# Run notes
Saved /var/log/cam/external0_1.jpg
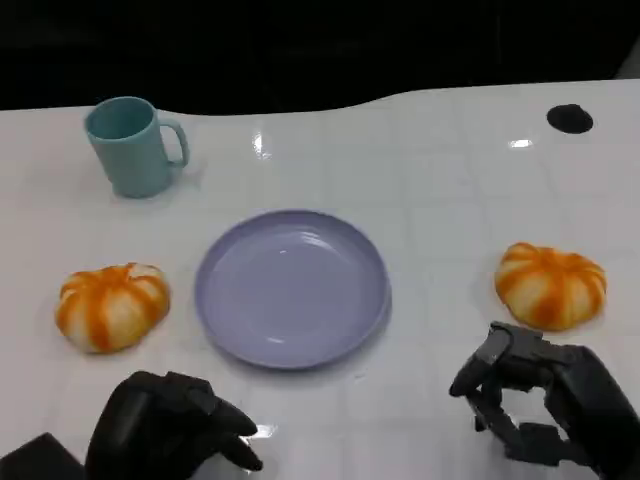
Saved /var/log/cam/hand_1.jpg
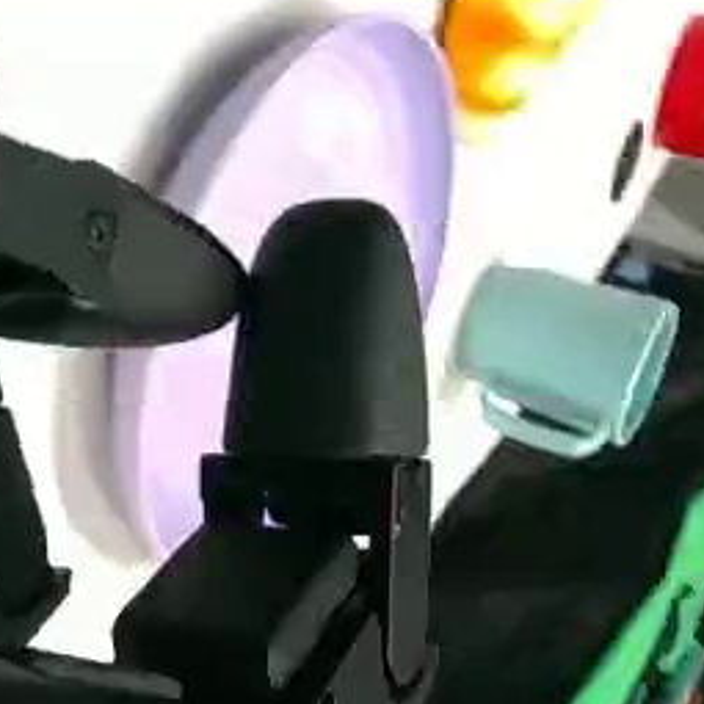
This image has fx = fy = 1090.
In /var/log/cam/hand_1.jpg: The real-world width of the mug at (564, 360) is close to one hundred fifteen millimetres.
